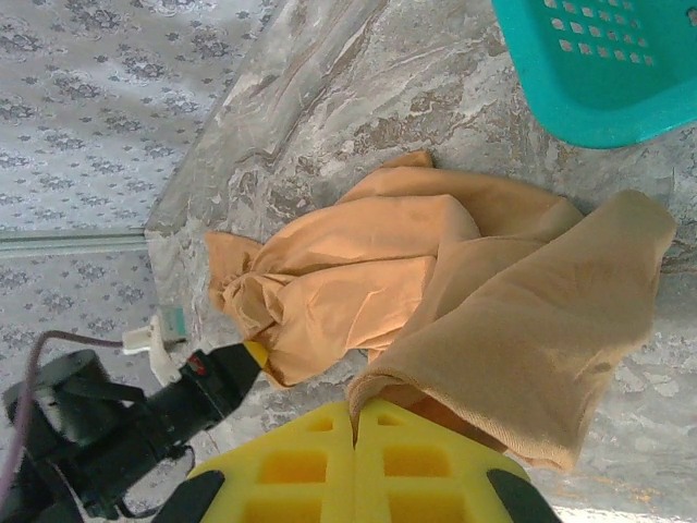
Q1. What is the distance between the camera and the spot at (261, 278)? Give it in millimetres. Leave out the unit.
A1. 470

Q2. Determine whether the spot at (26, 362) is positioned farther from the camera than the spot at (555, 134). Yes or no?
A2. Yes.

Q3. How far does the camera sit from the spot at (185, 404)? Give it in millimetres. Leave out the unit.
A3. 390

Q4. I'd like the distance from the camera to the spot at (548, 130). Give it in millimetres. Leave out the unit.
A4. 168

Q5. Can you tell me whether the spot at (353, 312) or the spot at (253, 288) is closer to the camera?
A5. spot at (353, 312)

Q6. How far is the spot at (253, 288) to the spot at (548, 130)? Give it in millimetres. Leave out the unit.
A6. 378

